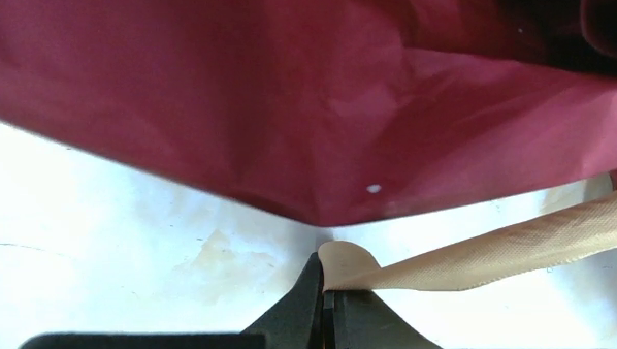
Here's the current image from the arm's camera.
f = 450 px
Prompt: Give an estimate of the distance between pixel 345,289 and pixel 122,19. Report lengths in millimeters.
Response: 93 mm

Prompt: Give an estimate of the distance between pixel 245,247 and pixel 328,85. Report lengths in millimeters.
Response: 59 mm

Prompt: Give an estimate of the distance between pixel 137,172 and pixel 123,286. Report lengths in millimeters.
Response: 39 mm

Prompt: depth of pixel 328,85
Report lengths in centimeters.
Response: 13 cm

